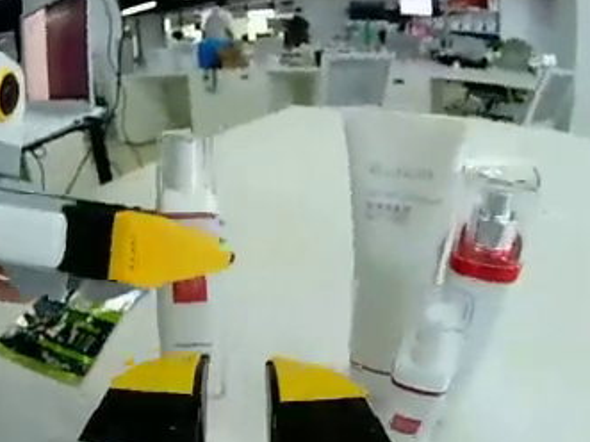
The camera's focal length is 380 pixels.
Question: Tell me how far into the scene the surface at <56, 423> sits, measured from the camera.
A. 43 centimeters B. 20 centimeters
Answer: B

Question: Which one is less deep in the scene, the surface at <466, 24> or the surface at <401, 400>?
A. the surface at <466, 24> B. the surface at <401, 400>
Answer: B

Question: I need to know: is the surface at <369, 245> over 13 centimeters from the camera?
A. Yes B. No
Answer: A

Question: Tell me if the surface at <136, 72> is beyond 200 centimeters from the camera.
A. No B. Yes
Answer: B

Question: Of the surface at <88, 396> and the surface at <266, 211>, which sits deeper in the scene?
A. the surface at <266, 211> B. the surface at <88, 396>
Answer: A

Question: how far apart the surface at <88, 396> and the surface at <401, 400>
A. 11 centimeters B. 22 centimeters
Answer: B

